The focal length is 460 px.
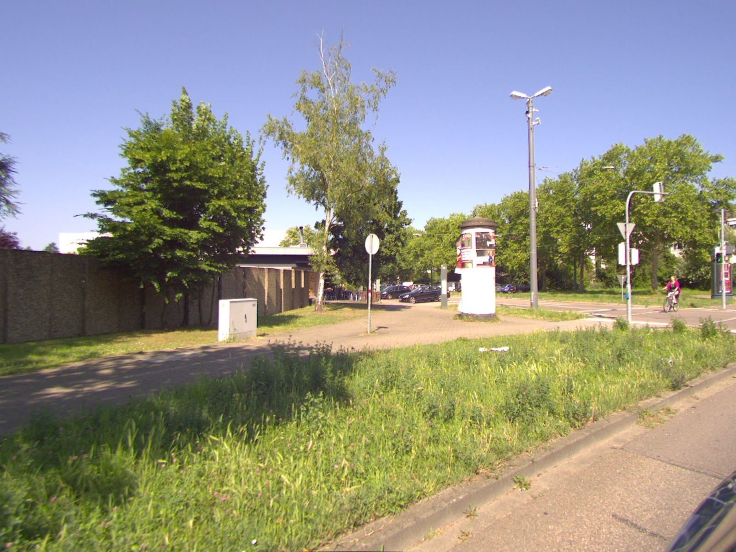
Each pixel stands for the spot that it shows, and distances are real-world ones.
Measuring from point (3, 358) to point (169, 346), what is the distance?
3.00 meters

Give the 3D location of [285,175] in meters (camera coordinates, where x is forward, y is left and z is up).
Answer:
(22.53, 4.11, 4.79)

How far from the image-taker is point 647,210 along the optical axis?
145 feet

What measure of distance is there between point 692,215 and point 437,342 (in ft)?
149

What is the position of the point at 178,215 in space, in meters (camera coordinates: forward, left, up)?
(12.85, 5.41, 1.67)

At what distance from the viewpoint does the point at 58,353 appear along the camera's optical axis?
9.28 metres

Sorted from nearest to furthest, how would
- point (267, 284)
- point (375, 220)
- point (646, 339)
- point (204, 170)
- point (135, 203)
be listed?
point (646, 339) → point (204, 170) → point (135, 203) → point (267, 284) → point (375, 220)

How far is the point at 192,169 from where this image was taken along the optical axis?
12894 mm

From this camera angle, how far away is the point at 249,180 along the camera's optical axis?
1433 centimetres

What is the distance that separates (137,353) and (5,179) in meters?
34.5

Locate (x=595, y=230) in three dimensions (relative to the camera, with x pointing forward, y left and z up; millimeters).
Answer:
(49913, -24431, 4754)

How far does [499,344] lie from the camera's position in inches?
390

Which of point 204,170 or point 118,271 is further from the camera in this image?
point 118,271

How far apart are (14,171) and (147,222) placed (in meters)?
32.0

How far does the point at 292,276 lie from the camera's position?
26881mm

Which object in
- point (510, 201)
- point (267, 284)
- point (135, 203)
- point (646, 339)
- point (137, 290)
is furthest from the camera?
point (510, 201)

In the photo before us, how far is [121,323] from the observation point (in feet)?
47.7

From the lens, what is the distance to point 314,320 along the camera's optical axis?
701 inches

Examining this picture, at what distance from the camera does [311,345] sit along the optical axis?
421 inches

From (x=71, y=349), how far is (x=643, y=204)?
48223mm

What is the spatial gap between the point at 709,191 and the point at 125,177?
50.7m

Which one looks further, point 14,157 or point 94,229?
point 14,157

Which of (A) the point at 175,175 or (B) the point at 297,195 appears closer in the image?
(A) the point at 175,175
